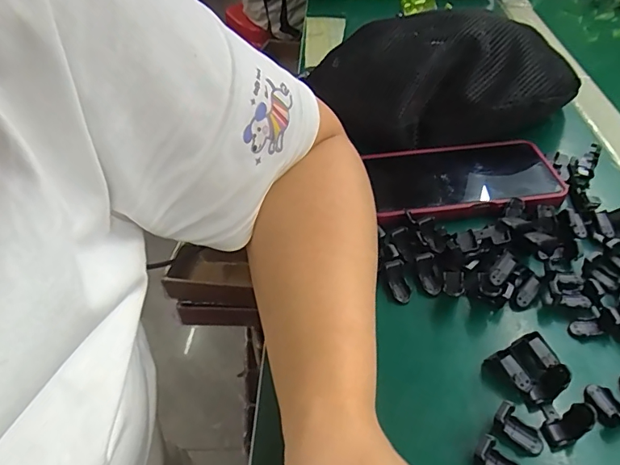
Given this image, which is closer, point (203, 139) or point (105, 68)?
point (105, 68)

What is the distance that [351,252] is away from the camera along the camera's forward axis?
264mm

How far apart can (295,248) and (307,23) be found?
1.614 feet

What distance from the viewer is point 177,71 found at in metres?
0.217

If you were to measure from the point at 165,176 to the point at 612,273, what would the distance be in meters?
0.296

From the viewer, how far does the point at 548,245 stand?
297mm

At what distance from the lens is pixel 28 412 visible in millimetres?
202

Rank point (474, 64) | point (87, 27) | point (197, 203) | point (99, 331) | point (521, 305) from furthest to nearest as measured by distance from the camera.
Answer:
1. point (474, 64)
2. point (521, 305)
3. point (197, 203)
4. point (99, 331)
5. point (87, 27)

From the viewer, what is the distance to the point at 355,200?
288mm

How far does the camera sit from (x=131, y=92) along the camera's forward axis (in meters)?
0.206

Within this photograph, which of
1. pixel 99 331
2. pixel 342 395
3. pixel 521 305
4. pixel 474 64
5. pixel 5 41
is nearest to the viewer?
pixel 5 41

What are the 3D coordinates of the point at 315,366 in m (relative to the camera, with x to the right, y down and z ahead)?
(0.003, 0.061, 0.212)

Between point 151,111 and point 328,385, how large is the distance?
14.7 cm

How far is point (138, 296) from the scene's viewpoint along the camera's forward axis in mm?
255

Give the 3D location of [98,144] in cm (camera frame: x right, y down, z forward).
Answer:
(-8.7, -3.7, 20.1)

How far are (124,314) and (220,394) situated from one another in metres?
0.874

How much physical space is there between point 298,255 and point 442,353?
4.31 inches

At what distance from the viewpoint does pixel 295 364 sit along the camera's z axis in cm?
21.9

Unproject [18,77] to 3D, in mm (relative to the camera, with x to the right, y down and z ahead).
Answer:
(-99, -53, 167)

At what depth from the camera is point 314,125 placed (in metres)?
0.296

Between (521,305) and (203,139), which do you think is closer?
(203,139)

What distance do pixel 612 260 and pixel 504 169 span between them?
0.137m

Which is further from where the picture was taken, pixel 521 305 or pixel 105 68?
pixel 521 305
